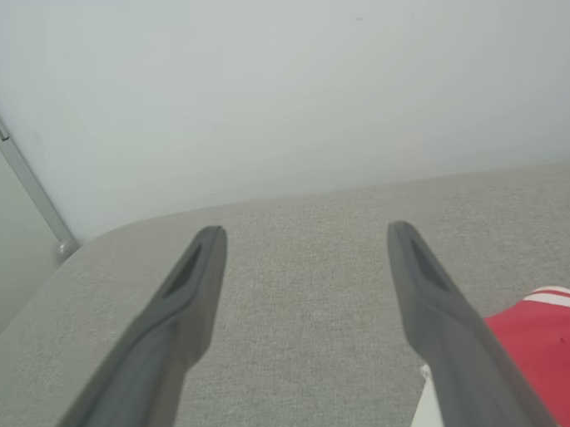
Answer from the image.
What is the direct line distance between point (473, 223) and point (468, 390)? [cm] Roughly is fine.
33

In this image, which is closer: point (303, 225) or point (254, 116)?
point (303, 225)

Is it point (244, 143) or point (468, 390) that's closer to the camera?
point (468, 390)

Is point (473, 223) at a shallower depth than point (429, 94)?
yes

Along the viewing direction, how far away is point (400, 62)? [cm] Roughly is fine.
53

If you stretched a string from point (400, 62) straight to point (254, 116), how long would it be? [cm] Roughly is fine.
22

Measure point (244, 143) to point (303, 225), straight line. [cm] Roughly is fine.
26

